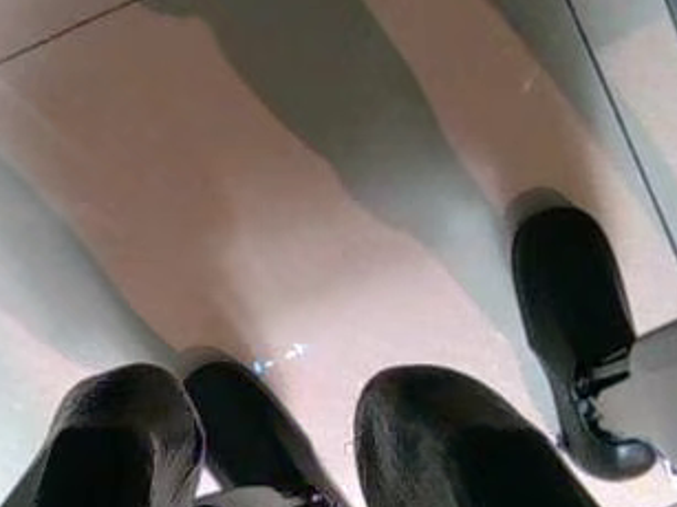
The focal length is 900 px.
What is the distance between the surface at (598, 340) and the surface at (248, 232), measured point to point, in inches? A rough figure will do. approx. 10 inches
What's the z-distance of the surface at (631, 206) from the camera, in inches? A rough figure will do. approx. 26 inches
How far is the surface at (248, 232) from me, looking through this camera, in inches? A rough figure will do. approx. 25 inches
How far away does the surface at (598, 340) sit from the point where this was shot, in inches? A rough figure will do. approx. 25 inches
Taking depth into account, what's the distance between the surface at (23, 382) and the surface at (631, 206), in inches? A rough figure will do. approx. 18 inches
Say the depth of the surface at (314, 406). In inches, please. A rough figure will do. approx. 26 inches
